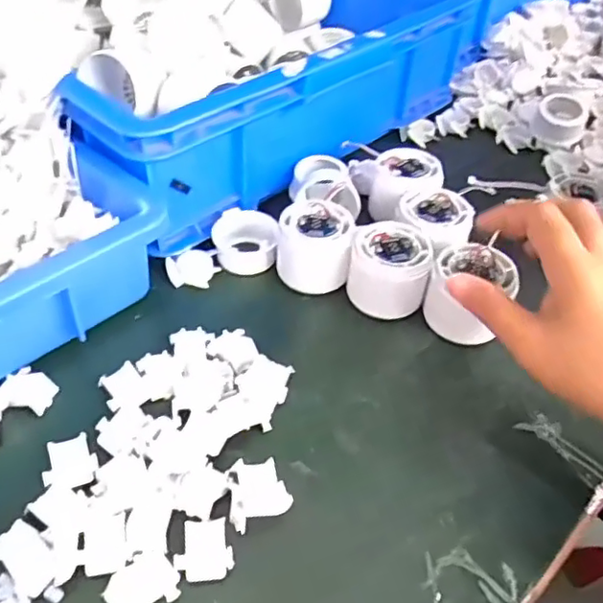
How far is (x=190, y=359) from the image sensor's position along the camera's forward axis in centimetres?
41.1

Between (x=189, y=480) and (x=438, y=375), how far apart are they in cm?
18.0

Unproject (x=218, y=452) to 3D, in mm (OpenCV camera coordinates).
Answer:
(-49, 89, 360)

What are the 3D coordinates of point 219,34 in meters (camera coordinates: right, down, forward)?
(-0.082, -0.267, 0.608)

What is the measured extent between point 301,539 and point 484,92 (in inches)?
21.64

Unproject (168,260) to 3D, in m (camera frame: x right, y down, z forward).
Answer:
(-0.104, -0.032, 0.475)

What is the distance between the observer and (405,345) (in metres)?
0.436

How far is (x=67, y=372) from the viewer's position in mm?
402

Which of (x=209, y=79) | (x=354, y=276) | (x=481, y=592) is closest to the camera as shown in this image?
(x=481, y=592)

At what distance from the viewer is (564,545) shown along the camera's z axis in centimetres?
33.9

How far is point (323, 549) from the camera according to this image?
331 millimetres

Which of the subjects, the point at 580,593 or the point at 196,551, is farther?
the point at 580,593

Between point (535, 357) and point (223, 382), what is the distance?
0.190m

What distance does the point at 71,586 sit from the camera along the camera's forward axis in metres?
0.309

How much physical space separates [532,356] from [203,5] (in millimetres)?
474

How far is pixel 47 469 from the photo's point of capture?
351 millimetres

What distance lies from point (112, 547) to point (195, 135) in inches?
10.73

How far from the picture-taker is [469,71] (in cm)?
71.0

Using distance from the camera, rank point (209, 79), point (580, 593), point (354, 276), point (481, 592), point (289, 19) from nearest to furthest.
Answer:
point (481, 592), point (354, 276), point (209, 79), point (289, 19), point (580, 593)

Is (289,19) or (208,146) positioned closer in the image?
(208,146)

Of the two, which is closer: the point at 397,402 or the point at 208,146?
the point at 397,402

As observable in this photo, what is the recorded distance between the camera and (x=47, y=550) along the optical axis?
0.315 metres

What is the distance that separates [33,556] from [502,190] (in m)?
0.443
